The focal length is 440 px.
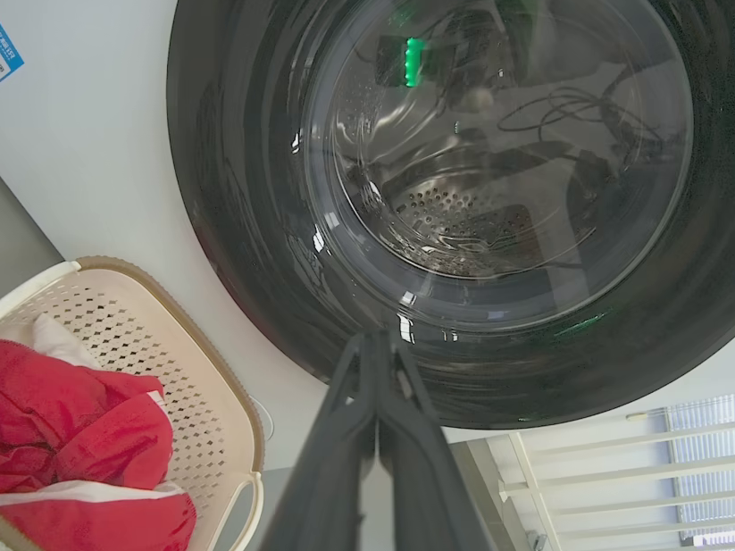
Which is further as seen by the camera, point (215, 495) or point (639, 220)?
point (215, 495)

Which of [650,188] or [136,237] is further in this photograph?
[136,237]

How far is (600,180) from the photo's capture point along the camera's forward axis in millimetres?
324

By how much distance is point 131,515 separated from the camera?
340 mm

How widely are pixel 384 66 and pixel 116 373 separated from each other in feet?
1.162

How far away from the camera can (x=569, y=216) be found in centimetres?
34.5

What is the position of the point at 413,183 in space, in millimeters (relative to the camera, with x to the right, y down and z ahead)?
(39, -78, 369)

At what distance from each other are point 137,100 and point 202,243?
0.123 m

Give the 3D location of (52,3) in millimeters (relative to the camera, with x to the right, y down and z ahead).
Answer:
(-236, -204, 322)

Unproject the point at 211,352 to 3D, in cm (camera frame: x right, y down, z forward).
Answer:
(-16.0, 7.9, 45.6)

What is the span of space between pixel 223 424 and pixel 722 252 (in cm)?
48.3

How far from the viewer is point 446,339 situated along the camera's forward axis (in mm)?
384

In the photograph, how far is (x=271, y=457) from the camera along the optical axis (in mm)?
560

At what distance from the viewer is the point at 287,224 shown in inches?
14.06

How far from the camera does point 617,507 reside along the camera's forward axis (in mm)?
1394

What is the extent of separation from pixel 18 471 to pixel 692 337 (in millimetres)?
524

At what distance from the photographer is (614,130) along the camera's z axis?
305 millimetres

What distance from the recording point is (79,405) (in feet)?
1.179

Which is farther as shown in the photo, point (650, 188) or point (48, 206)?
point (48, 206)

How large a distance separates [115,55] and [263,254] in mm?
187

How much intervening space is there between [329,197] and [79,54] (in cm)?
22.3
